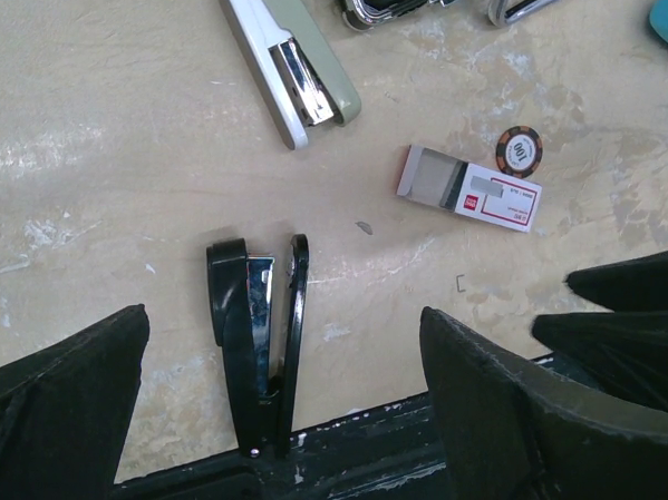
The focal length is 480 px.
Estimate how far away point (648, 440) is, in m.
0.051
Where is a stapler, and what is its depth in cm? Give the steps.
Position in the image: (307, 88)
Edge pixels: (251, 70), (321, 35)
Size in the image = sqrt((321 - 251)**2 + (70 - 35)**2) = 78 px
Real size ~ 4.6 cm
Distance = focal length * real size / size in the image = 480 * 4.6 / 78 = 28.3 cm
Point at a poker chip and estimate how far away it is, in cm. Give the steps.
Position in the image: (520, 140)
Edge pixels: (519, 126), (519, 177)
Size in the image = 177 - 126 = 51 px
Real size ~ 3.8 cm
Distance = focal length * real size / size in the image = 480 * 3.8 / 51 = 35.8 cm
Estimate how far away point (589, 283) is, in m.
0.255
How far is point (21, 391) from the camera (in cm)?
8.1
